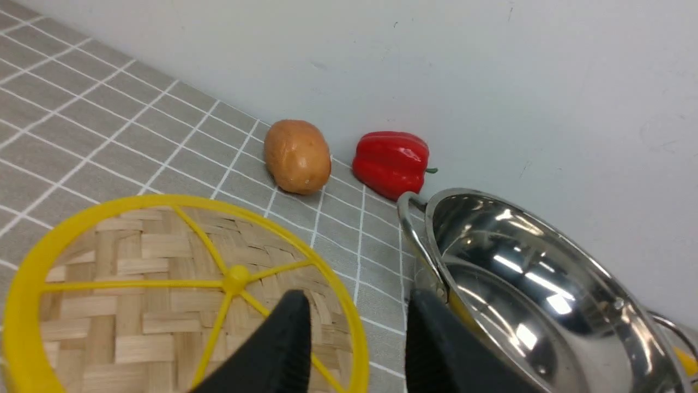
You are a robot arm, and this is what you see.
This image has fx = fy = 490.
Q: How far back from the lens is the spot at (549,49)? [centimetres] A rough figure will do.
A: Depth: 53cm.
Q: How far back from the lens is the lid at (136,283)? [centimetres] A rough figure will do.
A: Depth: 28cm.
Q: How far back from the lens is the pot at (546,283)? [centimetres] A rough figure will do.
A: Depth: 52cm.
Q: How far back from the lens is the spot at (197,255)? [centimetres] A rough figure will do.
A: Depth: 31cm.
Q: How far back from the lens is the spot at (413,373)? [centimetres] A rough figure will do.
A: Depth: 11cm.
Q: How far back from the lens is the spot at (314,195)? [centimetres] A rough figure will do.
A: Depth: 50cm.
